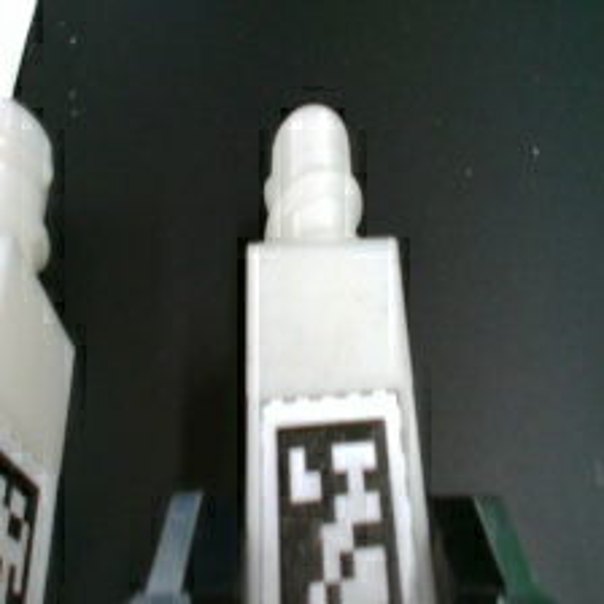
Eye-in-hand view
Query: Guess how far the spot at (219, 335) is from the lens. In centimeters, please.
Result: Approximately 10.7 cm.
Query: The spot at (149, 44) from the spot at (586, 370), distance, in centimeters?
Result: Somewhere around 13.5 cm.
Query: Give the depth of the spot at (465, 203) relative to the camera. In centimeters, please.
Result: It's roughly 12.4 cm from the lens.
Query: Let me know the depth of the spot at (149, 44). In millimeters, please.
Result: Roughly 133 mm from the viewpoint.
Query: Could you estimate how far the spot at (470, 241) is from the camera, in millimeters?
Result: Depth: 120 mm.
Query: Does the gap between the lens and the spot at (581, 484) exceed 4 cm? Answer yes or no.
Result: yes
